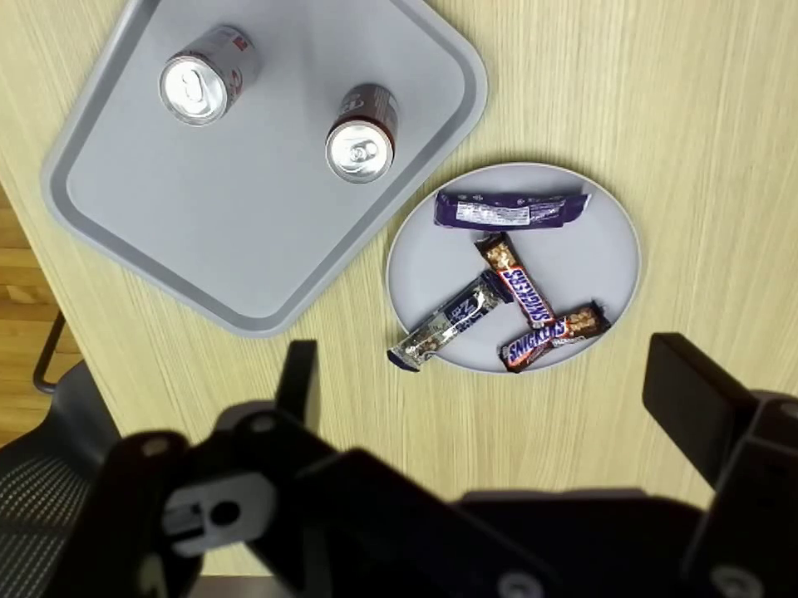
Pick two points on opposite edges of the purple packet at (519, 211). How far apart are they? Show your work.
Actual size ~ 14.2 cm
Endpoints: (435, 210), (581, 213)
Size in the image = sqrt((581 - 435)**2 + (213 - 210)**2) = 146 px
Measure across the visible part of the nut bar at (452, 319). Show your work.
Actual size ~ 15.3 cm
Endpoints: (394, 363), (501, 283)
Size in the image = sqrt((501 - 394)**2 + (363 - 283)**2) = 134 px
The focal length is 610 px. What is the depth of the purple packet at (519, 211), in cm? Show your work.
Distance from the camera = focal length * actual size / size in the image = 610 * 14.2 / 146 = 59.3 cm
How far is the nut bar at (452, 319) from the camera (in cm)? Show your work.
Distance from the camera = focal length * actual size / size in the image = 610 * 15.3 / 134 = 69.6 cm
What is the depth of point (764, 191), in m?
0.588
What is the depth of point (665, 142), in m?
0.570
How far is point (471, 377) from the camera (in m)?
0.748
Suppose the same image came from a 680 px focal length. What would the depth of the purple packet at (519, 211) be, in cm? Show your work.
Distance from the camera = focal length * actual size / size in the image = 680 * 14.2 / 146 = 66.1 cm
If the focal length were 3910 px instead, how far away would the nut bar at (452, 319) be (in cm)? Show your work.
Distance from the camera = focal length * actual size / size in the image = 3910 * 15.3 / 134 = 446.4 cm
